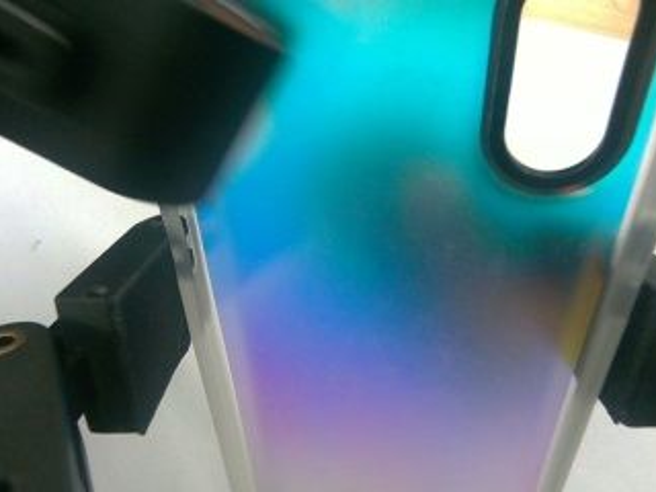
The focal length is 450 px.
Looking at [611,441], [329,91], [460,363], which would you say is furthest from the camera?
[611,441]

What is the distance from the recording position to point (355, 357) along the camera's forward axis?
0.272ft

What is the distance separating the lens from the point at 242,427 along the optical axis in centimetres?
9.4

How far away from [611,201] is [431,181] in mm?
26

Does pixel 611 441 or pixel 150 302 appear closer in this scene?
pixel 150 302

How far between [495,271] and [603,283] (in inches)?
0.68

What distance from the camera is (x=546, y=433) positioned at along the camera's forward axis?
0.290 ft

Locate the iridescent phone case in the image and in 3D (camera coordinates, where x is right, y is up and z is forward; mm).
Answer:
[411,308], at (14, -11, 77)

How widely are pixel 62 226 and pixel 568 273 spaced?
1.040 ft

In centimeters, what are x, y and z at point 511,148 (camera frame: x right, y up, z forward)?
(11.0, 5.8, 26.5)

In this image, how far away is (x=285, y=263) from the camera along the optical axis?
0.244 ft

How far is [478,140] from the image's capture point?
0.062 m

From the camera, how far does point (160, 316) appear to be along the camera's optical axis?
0.273 ft

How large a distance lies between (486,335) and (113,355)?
0.210ft

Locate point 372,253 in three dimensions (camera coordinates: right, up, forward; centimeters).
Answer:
(0.7, -0.1, 7.3)

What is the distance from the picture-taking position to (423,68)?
5.8 centimetres

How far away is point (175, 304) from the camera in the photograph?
0.088 metres

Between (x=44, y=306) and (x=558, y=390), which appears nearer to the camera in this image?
(x=558, y=390)
